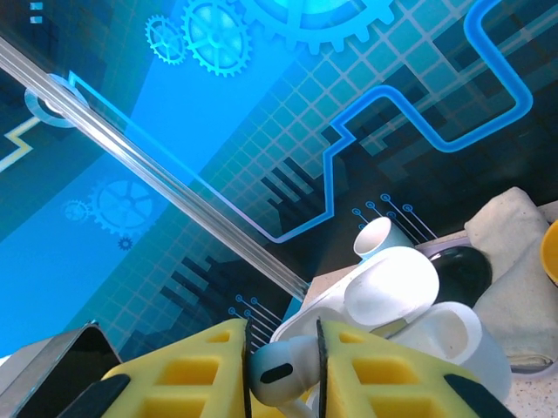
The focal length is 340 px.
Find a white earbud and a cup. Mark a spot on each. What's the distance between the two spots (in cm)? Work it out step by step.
White earbud: pixel (283, 367), depth ≈ 7.9 cm
Cup: pixel (380, 235), depth ≈ 60.9 cm
Difference in the image plane ≈ 17.8 cm
Depth difference = 60.9 - 7.9 = 53.0 cm
Distance = sqrt(difference in the image plane^2 + depth difference^2) = sqrt(17.8^2 + 53.0^2) = 55.9 cm
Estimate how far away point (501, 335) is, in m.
0.373
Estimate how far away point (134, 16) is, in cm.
56.9
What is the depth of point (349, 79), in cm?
49.3
